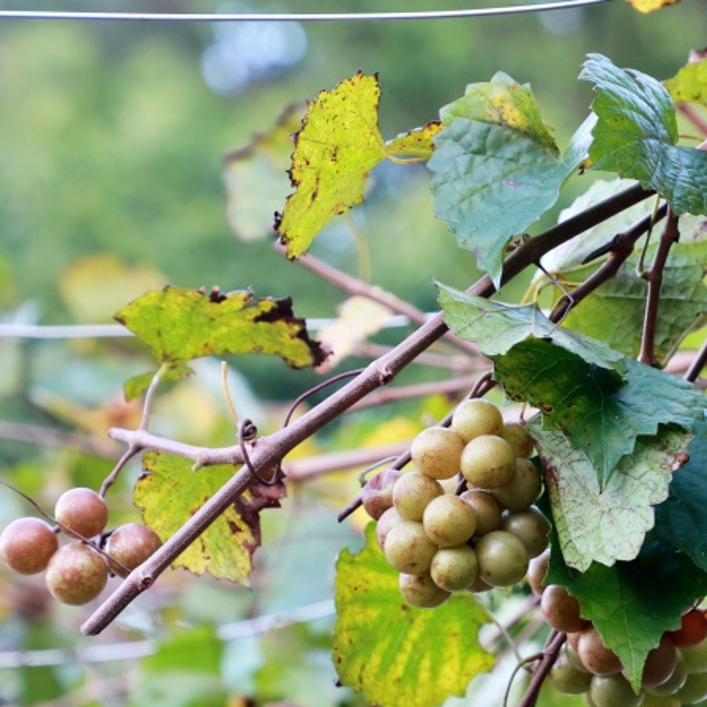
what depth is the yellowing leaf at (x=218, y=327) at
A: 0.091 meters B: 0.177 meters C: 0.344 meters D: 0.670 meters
D
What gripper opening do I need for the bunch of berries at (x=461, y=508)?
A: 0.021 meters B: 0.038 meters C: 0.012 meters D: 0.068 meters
D
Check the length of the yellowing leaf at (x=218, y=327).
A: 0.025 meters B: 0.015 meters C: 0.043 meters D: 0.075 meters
D
